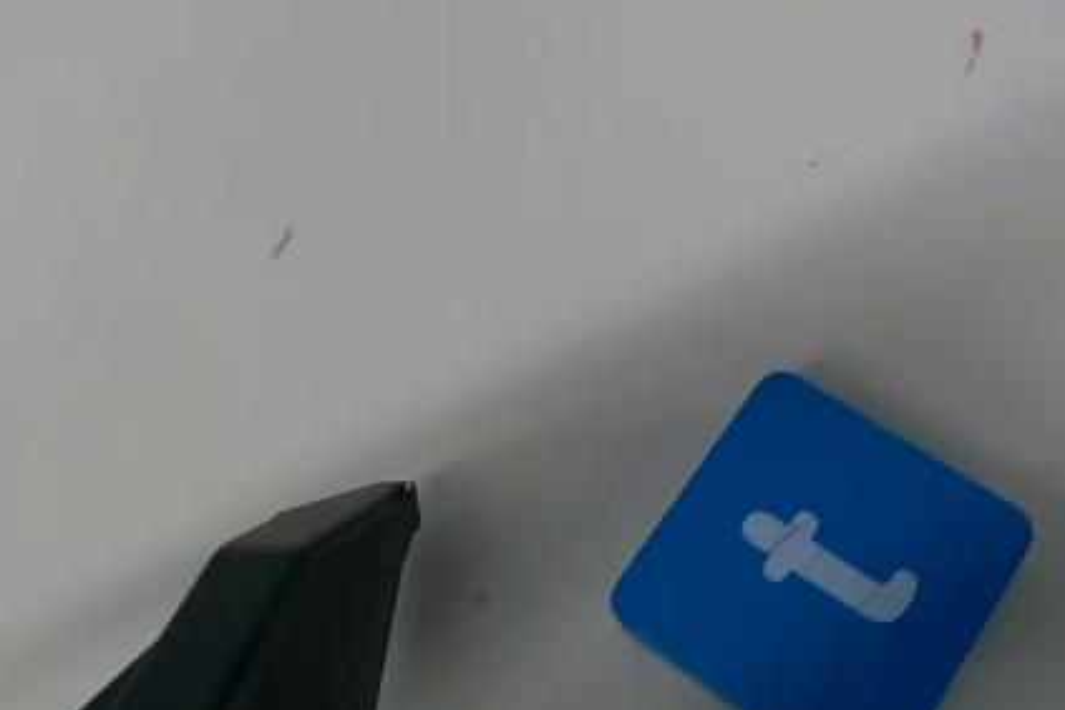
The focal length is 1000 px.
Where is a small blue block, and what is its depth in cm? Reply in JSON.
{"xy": [822, 577], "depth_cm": 9.9}
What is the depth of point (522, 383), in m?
0.121
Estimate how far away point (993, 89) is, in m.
0.138
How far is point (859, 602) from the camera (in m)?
0.098
